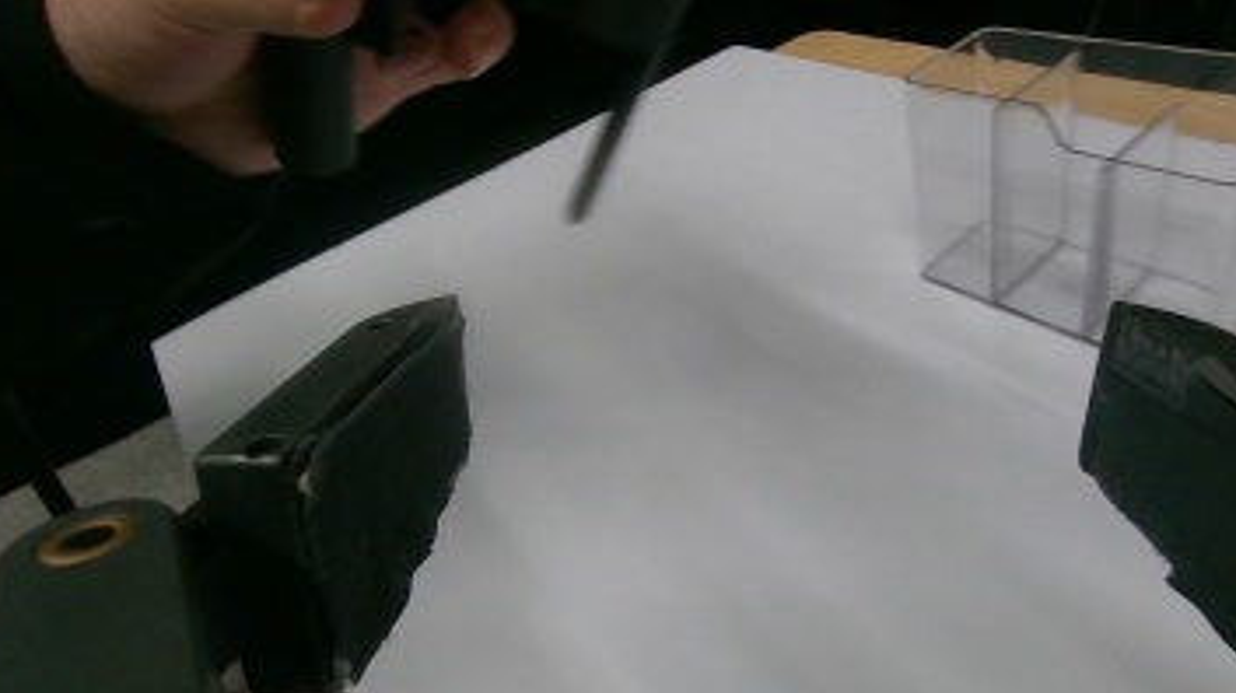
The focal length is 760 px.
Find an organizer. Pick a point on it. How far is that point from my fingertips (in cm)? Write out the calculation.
Where the fingertips would meet: at (759, 348), depth ≈ 11.2 cm
Organizer: at (1136, 208), depth ≈ 25.8 cm
Forward = object depth - fingertip depth = 25.8 - 11.2 = 14.6 cm
Right of the fingertips ≈ 14.0 cm
Down from the fingertips ≈ -3.9 cm
Straight-line distance = √(forward² + right² + down²) = √(14.6² + 14.0² + (-3.9)²) = 20.6 cm
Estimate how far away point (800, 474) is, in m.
0.290
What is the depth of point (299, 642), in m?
0.065
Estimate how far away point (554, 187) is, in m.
0.532
